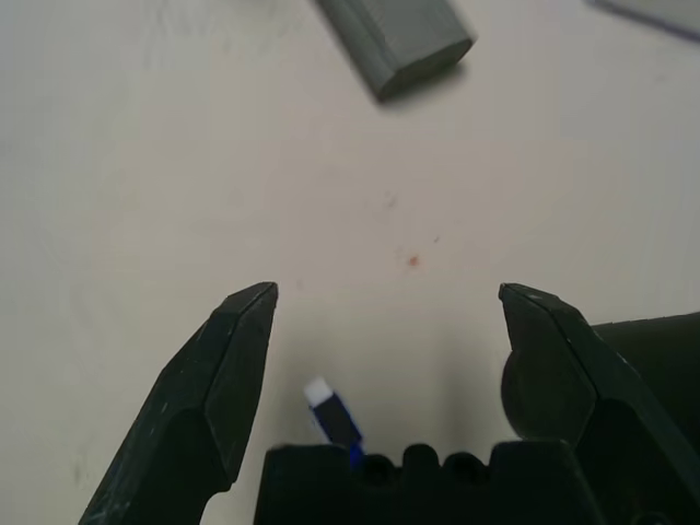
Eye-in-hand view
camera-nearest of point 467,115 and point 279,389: point 279,389
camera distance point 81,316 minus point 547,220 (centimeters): -6.9
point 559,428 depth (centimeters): 9.2
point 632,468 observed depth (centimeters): 7.4
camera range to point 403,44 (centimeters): 21.2
